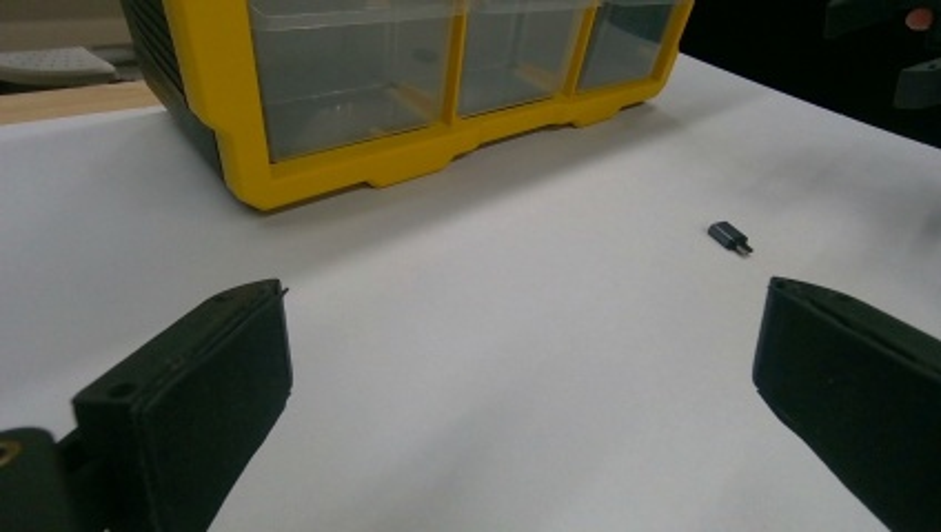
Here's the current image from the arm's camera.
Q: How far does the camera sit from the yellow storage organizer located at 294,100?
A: 9.1 inches.
